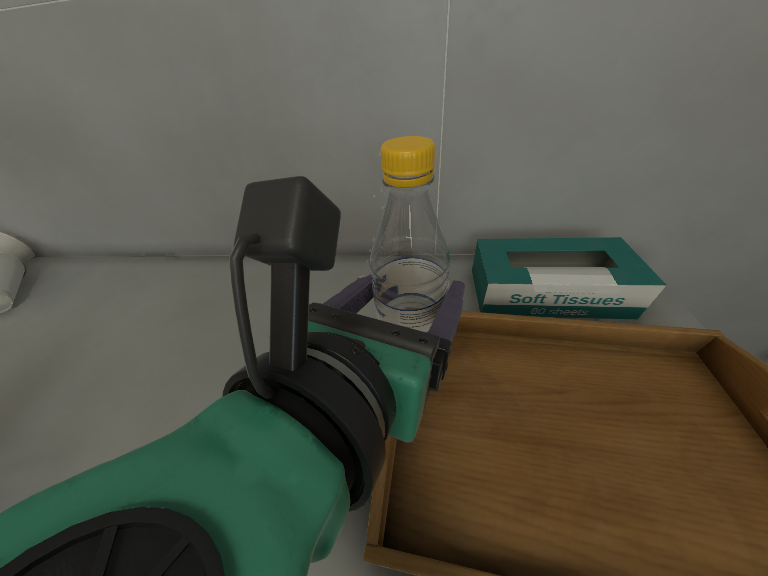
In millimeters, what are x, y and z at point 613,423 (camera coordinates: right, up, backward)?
(260, -153, -306)

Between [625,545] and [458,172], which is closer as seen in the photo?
[625,545]

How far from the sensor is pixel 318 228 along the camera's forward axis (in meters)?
0.08

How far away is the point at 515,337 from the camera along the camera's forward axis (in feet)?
1.31

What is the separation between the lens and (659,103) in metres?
0.37

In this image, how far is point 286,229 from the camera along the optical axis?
7.5cm

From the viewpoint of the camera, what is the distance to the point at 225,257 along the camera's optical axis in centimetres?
63.8

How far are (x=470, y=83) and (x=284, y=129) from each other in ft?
0.95

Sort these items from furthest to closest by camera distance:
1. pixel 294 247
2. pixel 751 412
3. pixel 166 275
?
pixel 166 275, pixel 751 412, pixel 294 247

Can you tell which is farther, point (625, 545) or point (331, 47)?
point (331, 47)

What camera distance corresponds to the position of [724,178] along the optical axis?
0.42 m

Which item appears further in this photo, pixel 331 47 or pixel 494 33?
pixel 331 47

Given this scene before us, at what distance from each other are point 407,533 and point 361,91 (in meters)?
0.54

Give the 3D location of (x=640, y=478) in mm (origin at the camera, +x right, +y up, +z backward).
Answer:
(254, -189, -269)

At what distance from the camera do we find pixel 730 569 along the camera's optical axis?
0.22 m

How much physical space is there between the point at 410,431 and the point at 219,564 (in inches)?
3.32

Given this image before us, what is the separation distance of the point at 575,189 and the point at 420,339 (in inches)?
18.90

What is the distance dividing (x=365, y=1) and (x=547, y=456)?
0.57 meters

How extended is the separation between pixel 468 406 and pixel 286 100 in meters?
0.51

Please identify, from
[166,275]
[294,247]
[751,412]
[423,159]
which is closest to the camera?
[294,247]

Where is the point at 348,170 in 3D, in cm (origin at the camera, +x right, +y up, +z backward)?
(-6.2, 20.6, -47.5)

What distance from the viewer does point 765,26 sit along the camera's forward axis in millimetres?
311

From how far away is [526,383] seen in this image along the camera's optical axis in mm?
348
